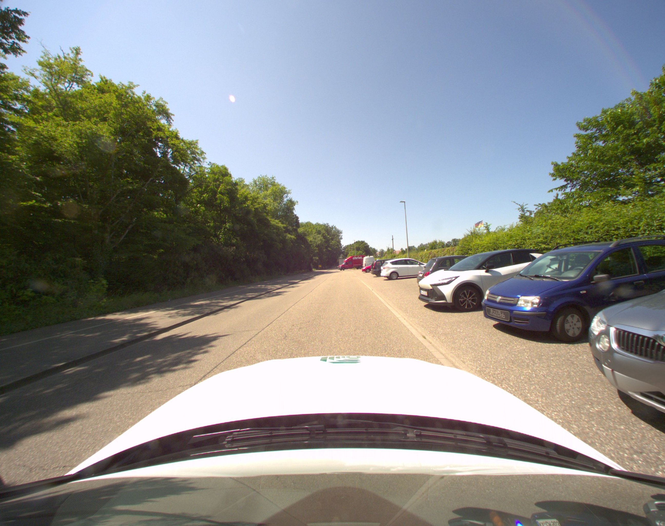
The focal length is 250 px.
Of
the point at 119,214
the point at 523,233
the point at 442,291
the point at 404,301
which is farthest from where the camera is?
the point at 119,214

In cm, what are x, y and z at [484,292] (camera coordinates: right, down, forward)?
(317, 66, 533)

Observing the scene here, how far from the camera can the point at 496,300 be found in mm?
4825

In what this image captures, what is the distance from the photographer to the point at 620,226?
7.45m

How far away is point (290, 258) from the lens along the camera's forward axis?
155 feet

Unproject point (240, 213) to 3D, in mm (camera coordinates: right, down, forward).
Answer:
(-10882, -5355, 27986)

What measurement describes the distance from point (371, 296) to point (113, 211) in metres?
14.1

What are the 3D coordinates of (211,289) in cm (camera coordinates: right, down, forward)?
(-902, 199, 1792)

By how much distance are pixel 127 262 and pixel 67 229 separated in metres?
3.77

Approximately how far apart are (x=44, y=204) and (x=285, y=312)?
11446 mm

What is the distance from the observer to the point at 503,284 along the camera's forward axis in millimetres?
4996

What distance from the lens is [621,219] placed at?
738 cm

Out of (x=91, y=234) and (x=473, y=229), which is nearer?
(x=91, y=234)

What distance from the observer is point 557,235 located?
9548 mm

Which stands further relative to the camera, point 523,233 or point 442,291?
point 523,233

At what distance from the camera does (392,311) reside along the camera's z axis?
762cm

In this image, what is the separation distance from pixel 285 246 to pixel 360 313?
110 ft

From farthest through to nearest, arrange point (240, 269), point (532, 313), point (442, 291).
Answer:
1. point (240, 269)
2. point (442, 291)
3. point (532, 313)

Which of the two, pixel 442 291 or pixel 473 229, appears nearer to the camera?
pixel 442 291

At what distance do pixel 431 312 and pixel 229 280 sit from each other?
18.3 metres

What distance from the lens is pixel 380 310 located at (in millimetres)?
7857

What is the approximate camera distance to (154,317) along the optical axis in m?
8.54

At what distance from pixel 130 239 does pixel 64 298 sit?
6.88 meters
